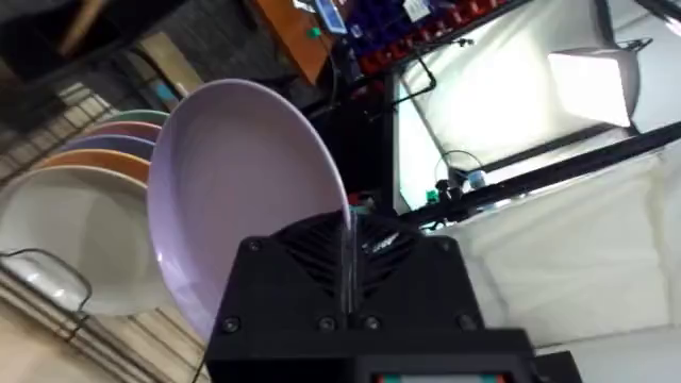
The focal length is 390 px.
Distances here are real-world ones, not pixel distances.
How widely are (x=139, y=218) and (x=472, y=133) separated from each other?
302.2 cm

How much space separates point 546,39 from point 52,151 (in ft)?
9.499

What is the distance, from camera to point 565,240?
56.51 inches

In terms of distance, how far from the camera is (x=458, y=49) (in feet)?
8.963

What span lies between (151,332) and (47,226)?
18.9 cm

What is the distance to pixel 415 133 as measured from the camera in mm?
2690

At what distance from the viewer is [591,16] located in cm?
248.8

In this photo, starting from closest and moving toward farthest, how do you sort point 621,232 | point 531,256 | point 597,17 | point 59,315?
point 59,315 < point 621,232 < point 531,256 < point 597,17

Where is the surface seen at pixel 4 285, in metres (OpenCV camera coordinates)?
(-0.323, 0.095, 0.368)

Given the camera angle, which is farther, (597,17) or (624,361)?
(597,17)

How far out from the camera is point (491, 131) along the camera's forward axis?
3067mm

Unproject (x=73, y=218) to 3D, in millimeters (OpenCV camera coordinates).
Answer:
(-256, 31, 366)

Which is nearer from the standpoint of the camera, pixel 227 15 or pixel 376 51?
pixel 227 15

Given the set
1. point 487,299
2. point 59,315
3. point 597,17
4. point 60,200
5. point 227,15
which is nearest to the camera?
point 60,200

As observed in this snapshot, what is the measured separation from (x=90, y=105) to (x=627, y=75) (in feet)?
8.506

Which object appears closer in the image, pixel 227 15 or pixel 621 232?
pixel 621 232

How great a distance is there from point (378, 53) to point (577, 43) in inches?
114.23

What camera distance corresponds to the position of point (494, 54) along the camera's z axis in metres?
2.712

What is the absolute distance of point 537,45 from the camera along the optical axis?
263.0 cm

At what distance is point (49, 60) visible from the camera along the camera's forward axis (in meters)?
0.364

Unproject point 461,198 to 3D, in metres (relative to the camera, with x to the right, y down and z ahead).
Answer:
(0.420, 0.045, 1.410)

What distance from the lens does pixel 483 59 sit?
2738 millimetres

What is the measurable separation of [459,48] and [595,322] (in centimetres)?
191.4
